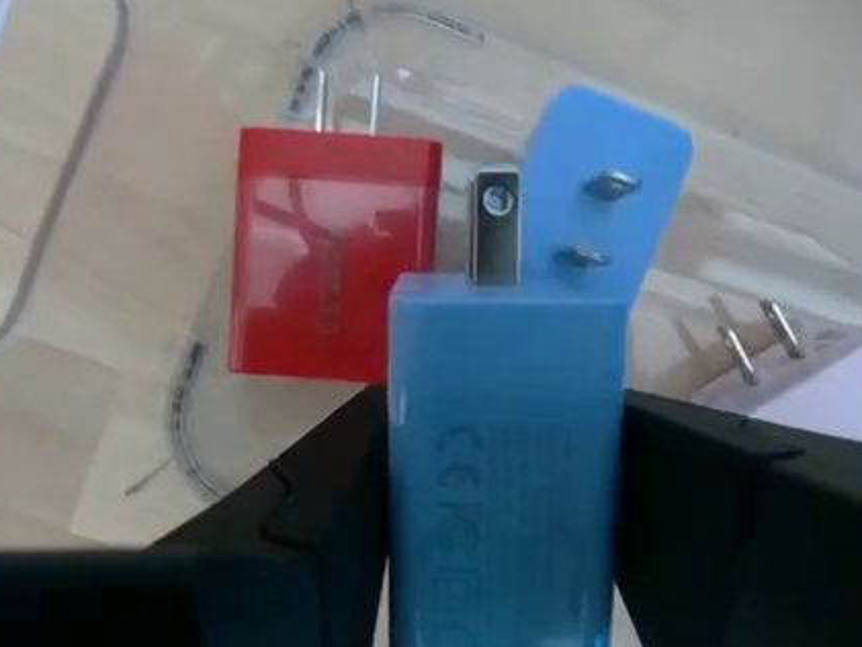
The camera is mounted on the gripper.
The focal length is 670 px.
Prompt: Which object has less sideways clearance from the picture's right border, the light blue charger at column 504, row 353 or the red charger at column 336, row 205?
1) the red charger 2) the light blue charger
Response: 2) the light blue charger

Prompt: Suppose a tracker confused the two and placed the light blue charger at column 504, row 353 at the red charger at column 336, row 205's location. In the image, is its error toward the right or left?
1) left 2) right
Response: 1) left

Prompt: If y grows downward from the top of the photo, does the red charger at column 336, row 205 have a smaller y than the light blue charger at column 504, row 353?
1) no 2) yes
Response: 2) yes

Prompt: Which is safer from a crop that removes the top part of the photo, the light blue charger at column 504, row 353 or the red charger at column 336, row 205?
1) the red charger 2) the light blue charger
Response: 2) the light blue charger

